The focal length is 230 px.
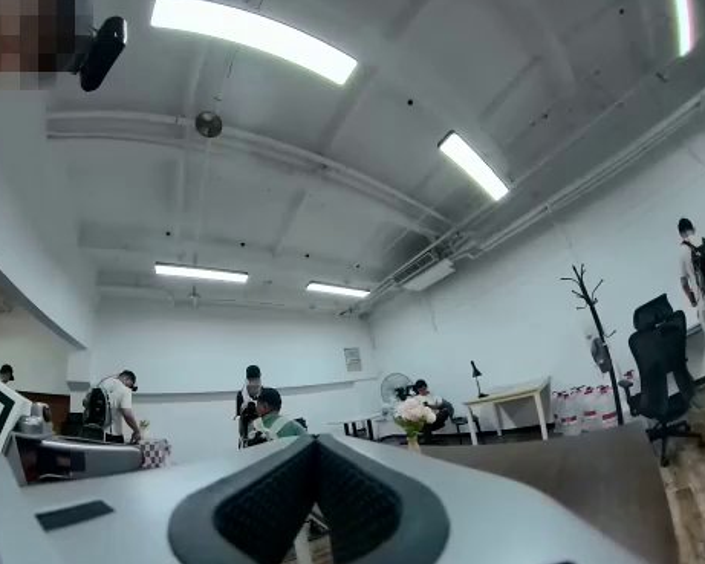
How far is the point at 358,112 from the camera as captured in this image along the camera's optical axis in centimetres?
206.6

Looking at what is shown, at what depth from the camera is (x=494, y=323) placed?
10.489ft

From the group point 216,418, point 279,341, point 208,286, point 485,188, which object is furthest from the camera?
point 279,341

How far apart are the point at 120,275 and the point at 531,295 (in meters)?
5.88

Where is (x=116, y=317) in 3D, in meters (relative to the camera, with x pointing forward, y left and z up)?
(2.455, 3.565, -0.407)

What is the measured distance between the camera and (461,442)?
8.980 ft

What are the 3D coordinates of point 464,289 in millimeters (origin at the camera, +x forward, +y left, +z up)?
(3708, -1839, -92)

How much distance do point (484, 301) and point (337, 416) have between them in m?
3.23

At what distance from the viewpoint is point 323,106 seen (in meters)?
1.91

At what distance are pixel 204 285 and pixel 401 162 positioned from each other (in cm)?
334.8

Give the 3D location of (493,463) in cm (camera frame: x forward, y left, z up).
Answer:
(61.4, -52.3, -61.3)

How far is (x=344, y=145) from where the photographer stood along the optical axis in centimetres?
234.7

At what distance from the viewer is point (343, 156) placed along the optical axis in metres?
2.45

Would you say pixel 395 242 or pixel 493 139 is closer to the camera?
pixel 493 139

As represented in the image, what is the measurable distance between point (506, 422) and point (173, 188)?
510.6 centimetres

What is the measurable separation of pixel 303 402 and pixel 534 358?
3.66m

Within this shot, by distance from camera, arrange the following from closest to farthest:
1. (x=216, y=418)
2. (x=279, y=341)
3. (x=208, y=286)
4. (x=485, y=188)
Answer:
1. (x=485, y=188)
2. (x=216, y=418)
3. (x=208, y=286)
4. (x=279, y=341)

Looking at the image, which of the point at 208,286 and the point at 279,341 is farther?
the point at 279,341

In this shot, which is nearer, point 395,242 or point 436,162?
point 436,162

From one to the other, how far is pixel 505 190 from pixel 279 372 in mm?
4114

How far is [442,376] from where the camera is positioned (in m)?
3.66

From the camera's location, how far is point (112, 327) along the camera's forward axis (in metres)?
2.35

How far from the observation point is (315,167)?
7.949 ft
